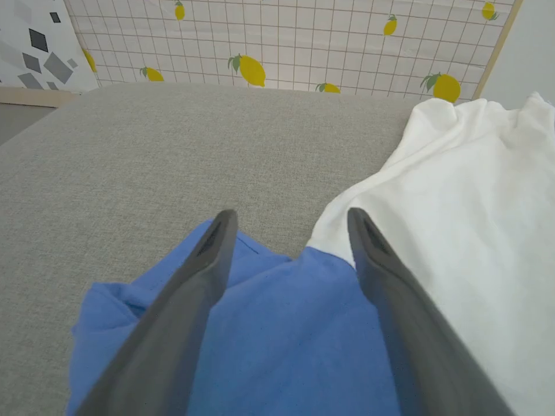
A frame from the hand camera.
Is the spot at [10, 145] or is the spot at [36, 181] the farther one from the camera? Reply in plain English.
Looking at the spot at [10, 145] and the spot at [36, 181], the one further back is the spot at [10, 145].
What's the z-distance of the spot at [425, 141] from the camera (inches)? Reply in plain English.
By my estimate, the spot at [425, 141] is 10.6 in from the camera.
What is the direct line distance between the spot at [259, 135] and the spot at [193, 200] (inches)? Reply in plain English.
A string stretched from the spot at [259, 135] to the spot at [193, 200] would measure 4.2 in.
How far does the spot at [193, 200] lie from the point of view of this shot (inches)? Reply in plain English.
From the lens, the spot at [193, 200] is about 8.7 in away.
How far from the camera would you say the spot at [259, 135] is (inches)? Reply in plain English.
Along the camera's viewing axis, the spot at [259, 135] is 11.3 in out.
